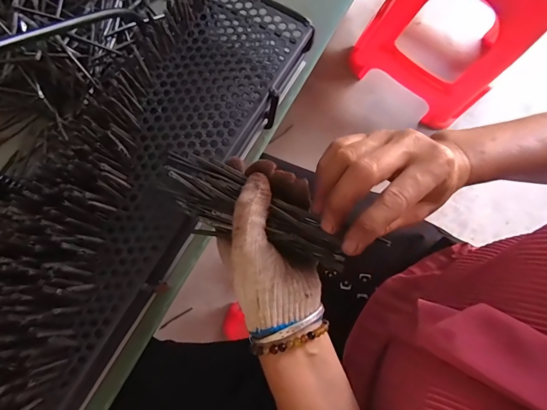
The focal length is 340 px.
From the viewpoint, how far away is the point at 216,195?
27.8 cm

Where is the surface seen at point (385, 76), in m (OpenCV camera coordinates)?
(0.332, -0.387, 1.074)

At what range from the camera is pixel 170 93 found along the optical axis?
1.086ft

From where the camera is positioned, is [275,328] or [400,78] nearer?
[275,328]

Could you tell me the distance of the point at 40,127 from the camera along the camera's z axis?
0.389 metres

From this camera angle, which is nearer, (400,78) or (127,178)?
(127,178)

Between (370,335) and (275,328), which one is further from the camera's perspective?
(370,335)

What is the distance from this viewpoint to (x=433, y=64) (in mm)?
1273

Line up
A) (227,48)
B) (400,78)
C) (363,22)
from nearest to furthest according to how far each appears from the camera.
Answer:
1. (227,48)
2. (400,78)
3. (363,22)

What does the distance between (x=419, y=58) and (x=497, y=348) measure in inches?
50.21

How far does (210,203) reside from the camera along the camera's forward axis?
0.278 m

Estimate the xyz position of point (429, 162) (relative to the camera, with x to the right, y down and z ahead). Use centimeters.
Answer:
(9.8, -2.7, 22.9)

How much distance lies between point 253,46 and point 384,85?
856 mm

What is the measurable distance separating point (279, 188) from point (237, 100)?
11.1 cm

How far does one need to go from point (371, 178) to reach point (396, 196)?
0.062 feet

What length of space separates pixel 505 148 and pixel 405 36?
1.108 meters

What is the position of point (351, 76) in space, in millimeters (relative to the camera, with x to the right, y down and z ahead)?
(258, -434, 1192)

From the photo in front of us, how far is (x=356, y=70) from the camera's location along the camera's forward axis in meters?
1.175

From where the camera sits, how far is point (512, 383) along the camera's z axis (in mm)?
210

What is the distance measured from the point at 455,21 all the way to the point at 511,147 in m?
1.168

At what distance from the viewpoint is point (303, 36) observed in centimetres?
35.8

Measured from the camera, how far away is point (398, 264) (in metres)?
0.420

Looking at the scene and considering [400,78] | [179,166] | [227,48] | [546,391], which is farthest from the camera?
[400,78]
